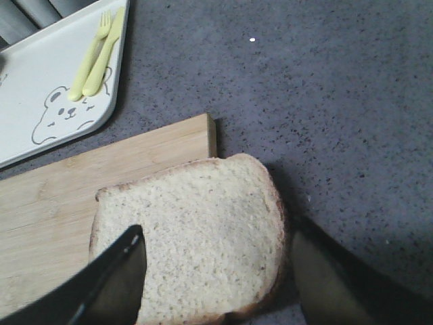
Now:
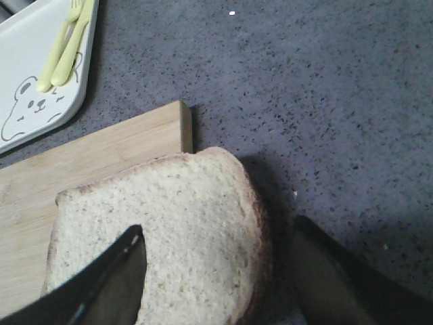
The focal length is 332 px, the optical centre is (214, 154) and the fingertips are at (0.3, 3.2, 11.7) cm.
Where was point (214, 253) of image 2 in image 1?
[243, 241]
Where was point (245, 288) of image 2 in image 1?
[270, 269]
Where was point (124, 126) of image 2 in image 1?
[154, 134]
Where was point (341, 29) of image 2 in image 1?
[350, 59]
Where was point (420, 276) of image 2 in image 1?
[416, 265]
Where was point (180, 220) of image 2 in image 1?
[212, 214]
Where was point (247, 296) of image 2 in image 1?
[272, 276]
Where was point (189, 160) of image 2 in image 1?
[219, 164]
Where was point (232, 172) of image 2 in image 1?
[258, 175]
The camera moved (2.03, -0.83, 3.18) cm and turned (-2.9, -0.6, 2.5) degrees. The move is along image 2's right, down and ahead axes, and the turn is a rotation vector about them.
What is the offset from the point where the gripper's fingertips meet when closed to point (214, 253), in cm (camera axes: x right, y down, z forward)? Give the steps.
Same point in image 1: (243, 241)
Lens distortion: small
Corrected for the turn = (243, 241) rotated by (2.9, 0.6, -2.5) degrees = (250, 222)
Disparity in x = 250 - 214 = 36 px
Pixels from centre = 250 - 214 = 36 px
Depth = (focal length × move right - pixels from centre × move ahead) / disparity = (332 × 2.03 - 36 × 3.18) / 36 = (673.96 - 114.48) / 36 = 559.48 / 36 = 15.5 cm
Right of the camera = (x - centre x) × depth / focal length = (214 - 214) × 15.5 / 332 = 0.0 cm
Down from the camera = (y - centre y) × depth / focal length = (253 - 154) × 15.5 / 332 = 4.6 cm
Offset = (right, down, depth) - fingertips = (0.0, 4.6, 15.5) - (0.3, 3.2, 11.7) = (-0.3, 1.4, 3.8) cm
Is that point where the fingertips would close? no
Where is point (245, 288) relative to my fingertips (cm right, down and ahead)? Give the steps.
Same point in image 1: (270, 269)
Lens distortion: small
Corrected for the turn = (270, 269) rotated by (2.9, 0.6, -2.5) degrees = (277, 248)
Disparity in y = 248 - 288 = -40 px
Pixels from centre = 248 - 154 = 94 px
Depth = (focal length × move down - pixels from centre × move ahead) / disparity = (332 × (-0.83) - 94 × 3.18) / (-40) = (-275.56 - 298.92) / (-40) = -574.48 / (-40) = 14.4 cm
Right of the camera = (x - centre x) × depth / focal length = (245 - 214) × 14.4 / 332 = 1.3 cm
Down from the camera = (y - centre y) × depth / focal length = (288 - 154) × 14.4 / 332 = 5.8 cm
Offset = (right, down, depth) - fingertips = (1.3, 5.8, 14.4) - (0.3, 3.2, 11.7) = (1.0, 2.6, 2.7) cm
Is that point where the fingertips would close? no
